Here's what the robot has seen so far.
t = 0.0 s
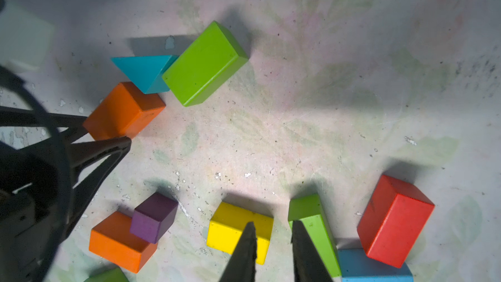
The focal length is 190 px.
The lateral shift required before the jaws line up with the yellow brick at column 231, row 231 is 3 cm to the left.
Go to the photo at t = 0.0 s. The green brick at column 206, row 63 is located 11 cm from the end effector's fingertips.
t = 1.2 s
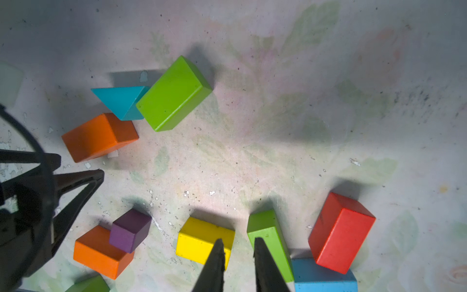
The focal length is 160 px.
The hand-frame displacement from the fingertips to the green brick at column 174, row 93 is 5 cm to the left, 6 cm up and 8 cm forward.
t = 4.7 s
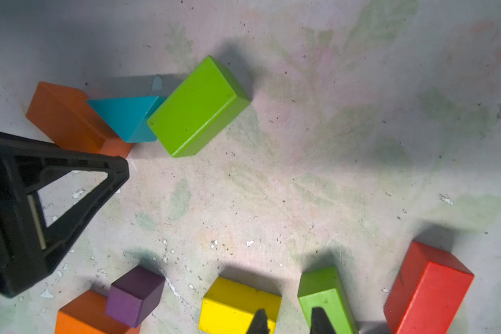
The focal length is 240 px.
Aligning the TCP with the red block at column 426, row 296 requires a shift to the right.
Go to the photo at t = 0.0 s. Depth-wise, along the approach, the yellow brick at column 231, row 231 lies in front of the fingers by 5 cm.
